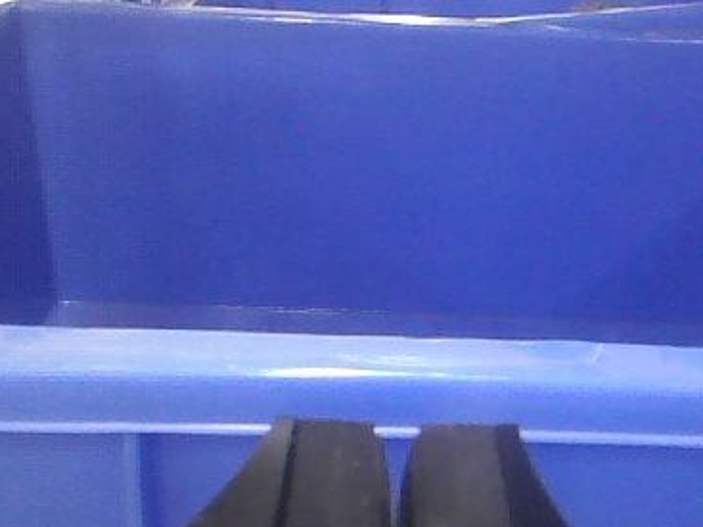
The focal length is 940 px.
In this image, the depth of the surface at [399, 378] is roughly 175 mm.
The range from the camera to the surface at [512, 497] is 98 mm.
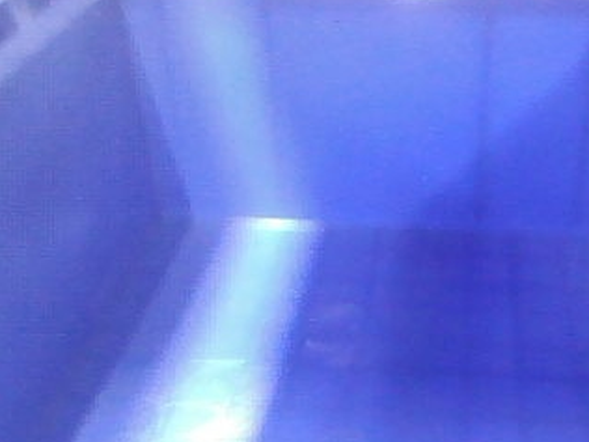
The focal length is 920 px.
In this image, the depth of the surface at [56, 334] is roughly 496 mm.
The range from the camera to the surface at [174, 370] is 516 mm.
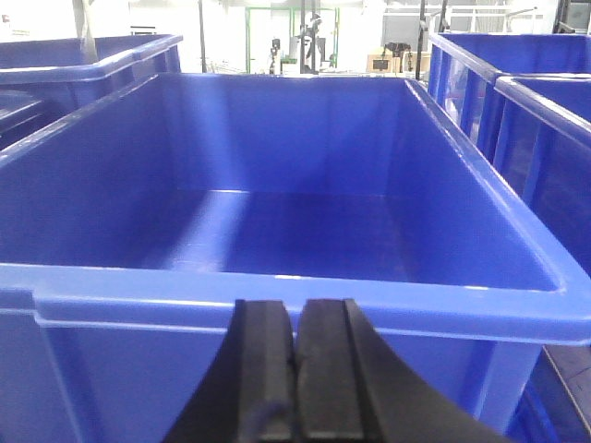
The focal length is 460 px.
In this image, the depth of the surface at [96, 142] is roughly 435 mm.
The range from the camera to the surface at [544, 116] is 440 mm.
